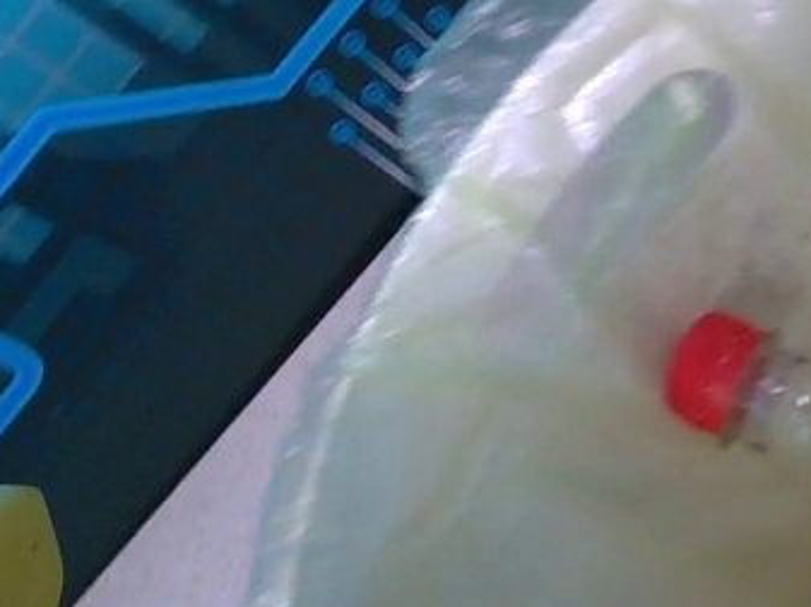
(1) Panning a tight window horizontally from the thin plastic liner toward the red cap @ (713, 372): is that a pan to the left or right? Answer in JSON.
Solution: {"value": "right"}
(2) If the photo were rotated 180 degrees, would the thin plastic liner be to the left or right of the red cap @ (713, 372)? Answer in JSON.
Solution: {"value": "right"}
